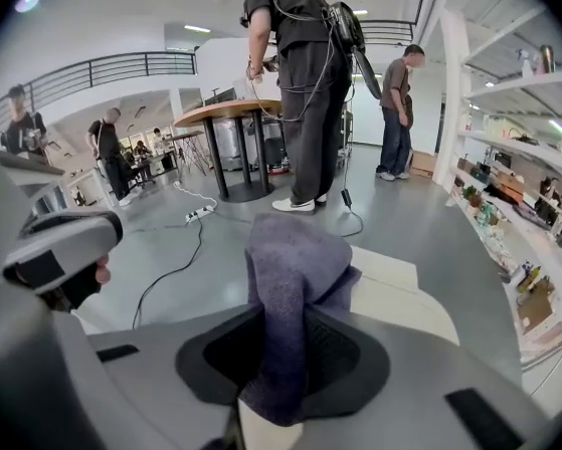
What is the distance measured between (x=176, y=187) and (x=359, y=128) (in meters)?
5.139

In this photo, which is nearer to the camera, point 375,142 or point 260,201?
point 260,201

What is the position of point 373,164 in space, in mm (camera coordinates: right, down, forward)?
(1485, -990, 2144)

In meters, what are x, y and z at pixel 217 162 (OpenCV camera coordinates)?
(-0.549, -0.548, 1.217)

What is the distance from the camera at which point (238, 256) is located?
0.740 metres

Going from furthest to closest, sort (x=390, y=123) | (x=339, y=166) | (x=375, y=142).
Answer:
1. (x=375, y=142)
2. (x=339, y=166)
3. (x=390, y=123)

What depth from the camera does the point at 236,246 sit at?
2.646 feet

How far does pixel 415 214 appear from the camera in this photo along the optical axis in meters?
0.921

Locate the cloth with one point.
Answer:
[290,269]

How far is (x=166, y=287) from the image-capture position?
586 millimetres

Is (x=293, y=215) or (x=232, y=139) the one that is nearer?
(x=293, y=215)

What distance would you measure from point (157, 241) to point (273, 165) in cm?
151.7

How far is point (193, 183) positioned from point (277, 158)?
1.304 m

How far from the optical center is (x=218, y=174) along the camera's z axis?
4.170 feet

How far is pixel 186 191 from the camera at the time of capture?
177.6 cm

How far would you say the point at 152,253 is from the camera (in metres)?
0.802

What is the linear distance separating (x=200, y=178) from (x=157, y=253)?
1786 mm

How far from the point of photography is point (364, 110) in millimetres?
3652
